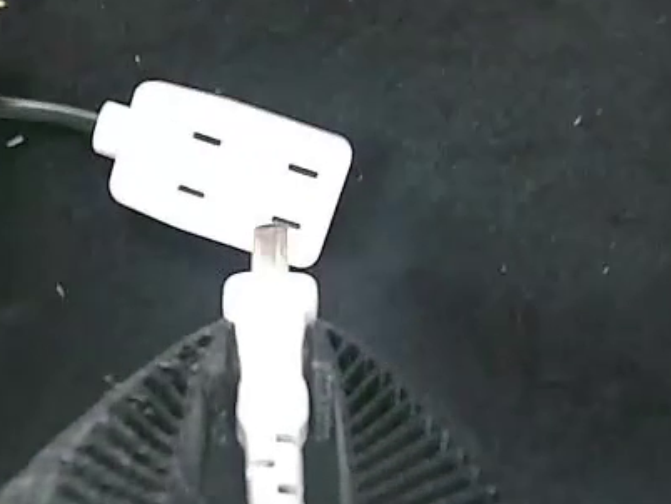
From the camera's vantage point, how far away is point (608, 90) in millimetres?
181

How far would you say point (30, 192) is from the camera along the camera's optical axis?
178mm

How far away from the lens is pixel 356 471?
9.7 cm

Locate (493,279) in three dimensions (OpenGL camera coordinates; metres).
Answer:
(0.039, -0.007, -0.188)

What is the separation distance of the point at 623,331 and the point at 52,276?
14.2cm

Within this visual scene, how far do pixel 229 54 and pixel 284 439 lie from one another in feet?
0.302

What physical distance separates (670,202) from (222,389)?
125mm

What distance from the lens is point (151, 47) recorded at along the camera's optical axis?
0.564 ft

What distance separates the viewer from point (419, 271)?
0.613 feet

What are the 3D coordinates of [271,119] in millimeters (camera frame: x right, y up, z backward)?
(-14, 29, -164)

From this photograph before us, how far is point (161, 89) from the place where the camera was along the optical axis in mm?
164

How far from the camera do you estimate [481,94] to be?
0.179 meters

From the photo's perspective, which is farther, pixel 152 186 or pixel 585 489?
pixel 585 489

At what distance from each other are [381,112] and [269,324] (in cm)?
7.1

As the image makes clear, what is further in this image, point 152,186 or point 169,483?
point 152,186

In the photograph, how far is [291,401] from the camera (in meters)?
0.124

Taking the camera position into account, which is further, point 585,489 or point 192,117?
point 585,489

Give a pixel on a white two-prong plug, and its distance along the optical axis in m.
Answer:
[271, 379], 0.124 m
